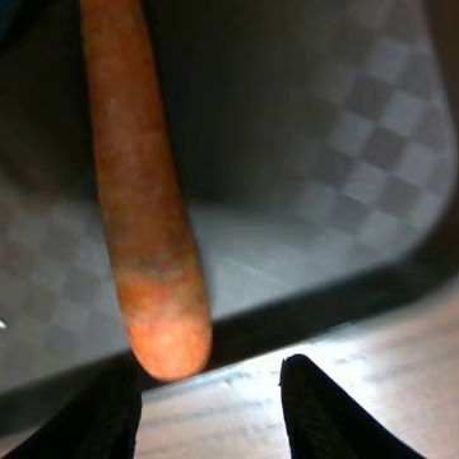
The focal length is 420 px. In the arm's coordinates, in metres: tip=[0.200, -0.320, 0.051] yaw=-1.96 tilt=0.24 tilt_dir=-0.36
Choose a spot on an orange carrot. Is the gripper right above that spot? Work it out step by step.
Orange carrot: at (149, 237)
Going straight down, the gripper lands at: (203, 317)
Gap right in the picture ≈ -0.016 m
Gap up in the picture ≈ 0.026 m
Picture right, in the arm's axes = (cos(yaw), sin(yaw)) = (cos(-1.96), sin(-1.96)) = (-0.379, -0.925)
Picture up, in the arm's axes = (-sin(yaw), cos(yaw)) = (0.925, -0.379)
Move = gap right * picture right + gap up * picture up = -0.016 * (-0.379, -0.925) + 0.026 * (0.925, -0.379) = (0.030, 0.005) m
Target = tip + move = (0.200, -0.320) + (0.030, 0.005) = (0.230, -0.315) m
Length of the move = sqrt(0.030^2 + 0.005^2) = 0.030 m
Lined up (within 0.02 m)? 0.030 >= 0.02, so no
